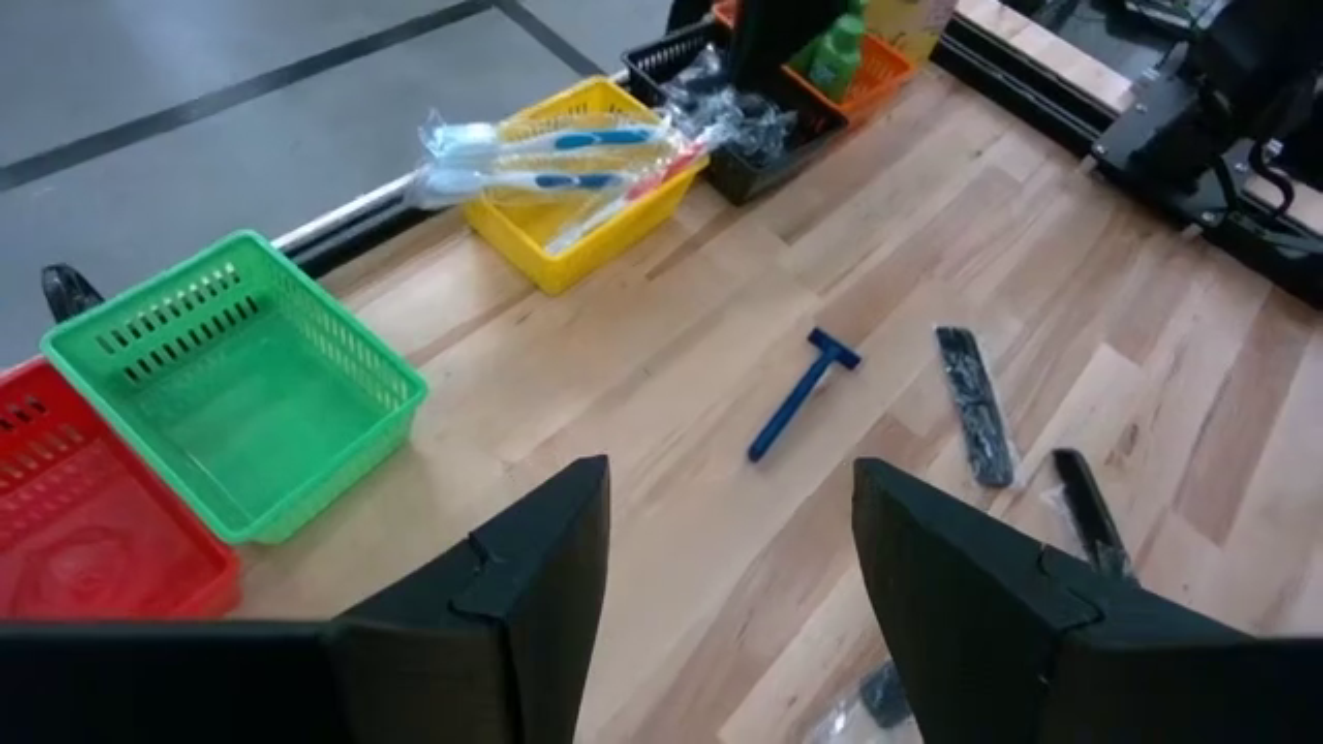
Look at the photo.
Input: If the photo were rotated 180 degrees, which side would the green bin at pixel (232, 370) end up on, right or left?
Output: right
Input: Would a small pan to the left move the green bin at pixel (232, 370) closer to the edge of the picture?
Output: no
